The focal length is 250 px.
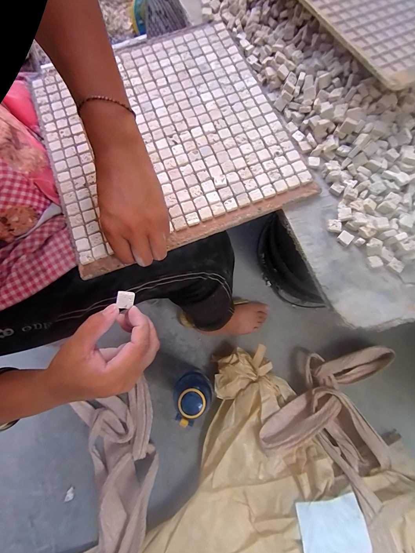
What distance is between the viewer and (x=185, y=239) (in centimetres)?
31.1

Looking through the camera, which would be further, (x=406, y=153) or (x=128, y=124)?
(x=406, y=153)

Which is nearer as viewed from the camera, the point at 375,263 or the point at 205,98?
the point at 375,263

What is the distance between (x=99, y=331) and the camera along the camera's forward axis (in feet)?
0.73

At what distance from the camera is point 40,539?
607 millimetres

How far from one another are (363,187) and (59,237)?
39.6cm

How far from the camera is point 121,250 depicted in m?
0.26

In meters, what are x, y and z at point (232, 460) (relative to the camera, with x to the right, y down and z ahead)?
(0.061, 0.459, 0.617)

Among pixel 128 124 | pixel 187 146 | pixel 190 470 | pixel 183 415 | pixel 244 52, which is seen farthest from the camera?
pixel 190 470

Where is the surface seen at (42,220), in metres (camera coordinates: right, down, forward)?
(-0.209, -0.071, 0.314)

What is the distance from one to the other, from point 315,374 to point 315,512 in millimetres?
300

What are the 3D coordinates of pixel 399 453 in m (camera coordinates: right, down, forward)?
(0.500, 0.460, 0.643)

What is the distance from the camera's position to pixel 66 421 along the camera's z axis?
0.67 metres

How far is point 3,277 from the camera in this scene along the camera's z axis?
0.28m

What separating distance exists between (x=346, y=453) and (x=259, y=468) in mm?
231

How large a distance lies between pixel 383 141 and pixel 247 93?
0.652 feet

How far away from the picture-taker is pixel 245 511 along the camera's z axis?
591mm

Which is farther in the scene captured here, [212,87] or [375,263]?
[212,87]

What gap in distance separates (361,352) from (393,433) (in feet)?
0.76

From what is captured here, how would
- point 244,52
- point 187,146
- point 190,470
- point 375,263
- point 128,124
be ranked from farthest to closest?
point 190,470
point 244,52
point 187,146
point 375,263
point 128,124

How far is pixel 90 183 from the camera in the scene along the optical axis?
329 mm

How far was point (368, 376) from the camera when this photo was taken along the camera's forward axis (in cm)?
71.4

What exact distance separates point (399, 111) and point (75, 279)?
46.7cm
